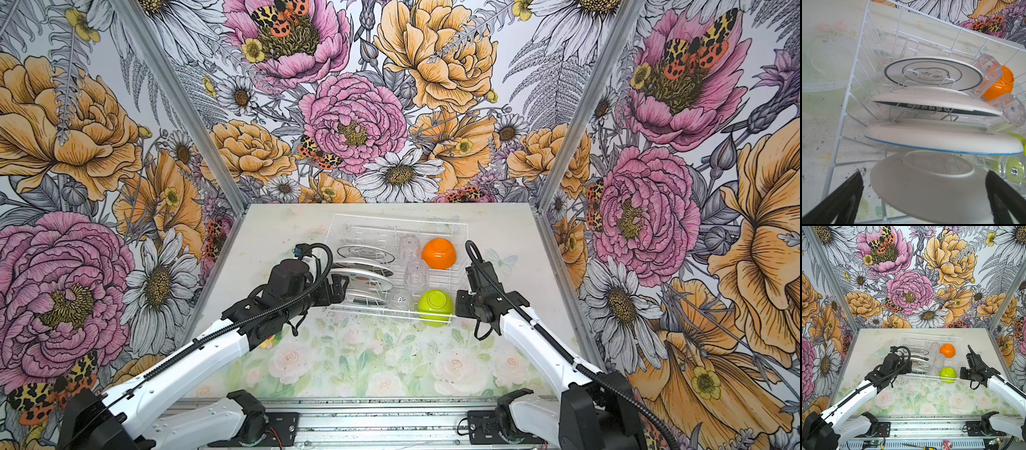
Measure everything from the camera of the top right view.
### sideways and vertical correction to aim the gripper at the translucent round dish near (808, 64)? Tell me briefly.
Move the gripper 24.0 centimeters to the left and 4.6 centimeters up.

### Determine if the end effector, advanced 10 centimeters along its pointing direction, would still be short of the translucent round dish near (808, 64). True or false?
true

